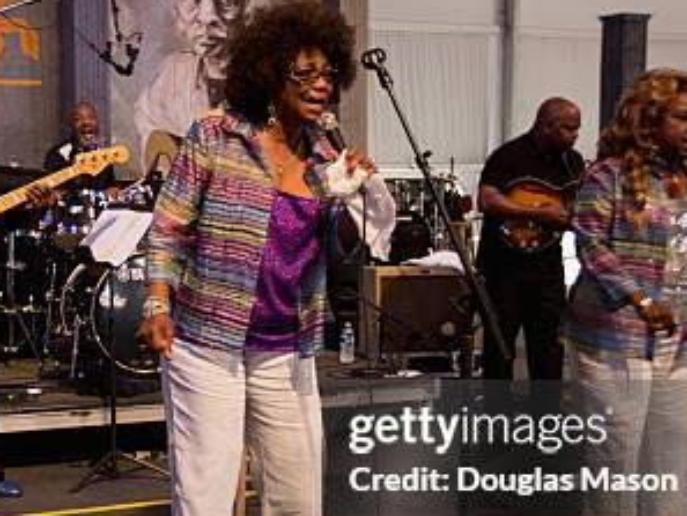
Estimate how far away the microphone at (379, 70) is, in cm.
375.0
